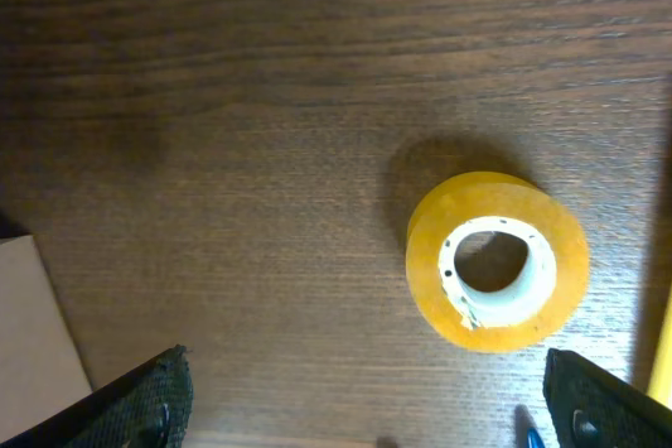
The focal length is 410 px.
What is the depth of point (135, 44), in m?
0.132
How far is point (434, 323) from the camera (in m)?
0.130
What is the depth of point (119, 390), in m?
0.071
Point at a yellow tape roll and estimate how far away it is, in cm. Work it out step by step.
Pixel: (499, 321)
Opposite edges: (406, 261), (588, 261)
Size in pixels = 588 - 406 = 182 px
True size: about 5.4 cm
Depth = focal length * true size / size in pixels = 410 * 5.4 / 182 = 12.2 cm
